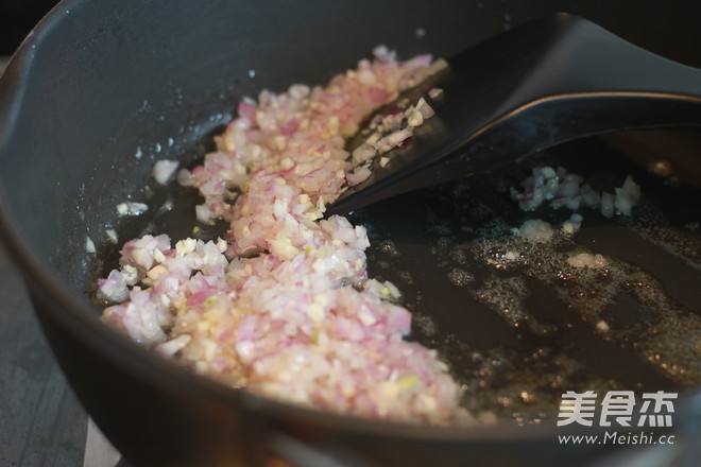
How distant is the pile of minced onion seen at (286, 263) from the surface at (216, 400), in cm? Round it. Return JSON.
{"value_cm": 10}
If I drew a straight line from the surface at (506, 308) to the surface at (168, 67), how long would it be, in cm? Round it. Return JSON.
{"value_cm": 16}
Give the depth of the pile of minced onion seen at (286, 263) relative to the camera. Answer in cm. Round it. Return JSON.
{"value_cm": 36}
